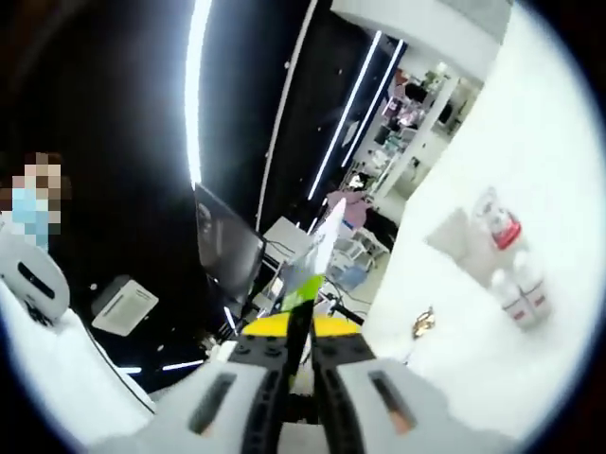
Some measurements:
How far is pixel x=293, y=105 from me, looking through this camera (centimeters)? Looks like 289.2 centimeters.
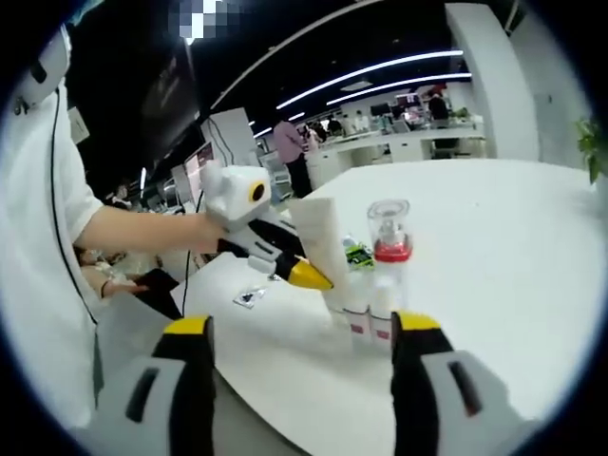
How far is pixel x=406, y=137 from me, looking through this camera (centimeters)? Looks like 204.7 centimeters.
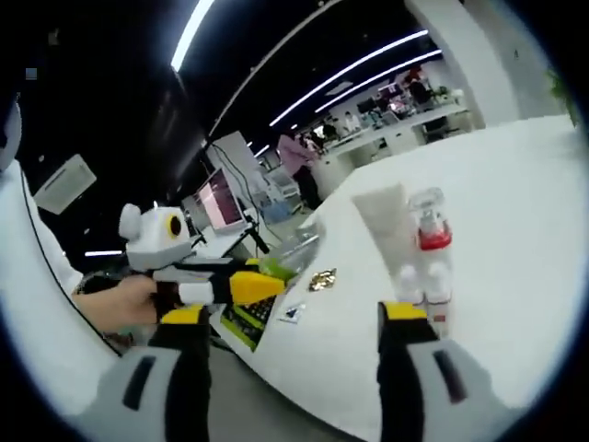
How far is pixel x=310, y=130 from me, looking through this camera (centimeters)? Looks like 517.4 centimeters.
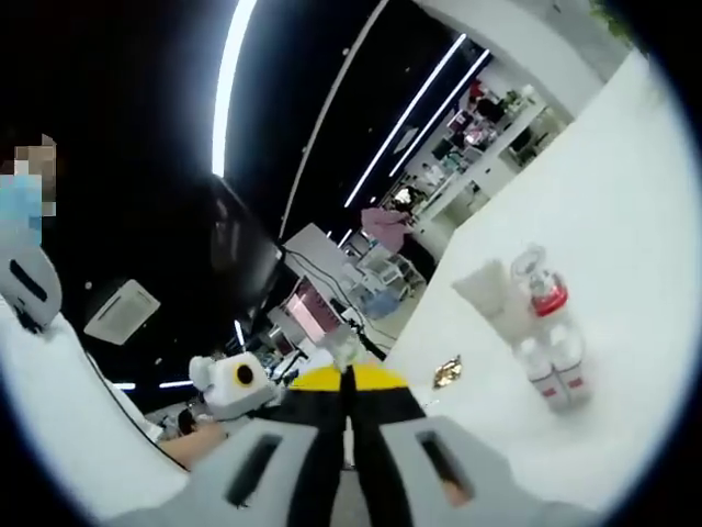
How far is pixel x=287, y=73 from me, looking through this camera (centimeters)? Looks like 164.8 centimeters.
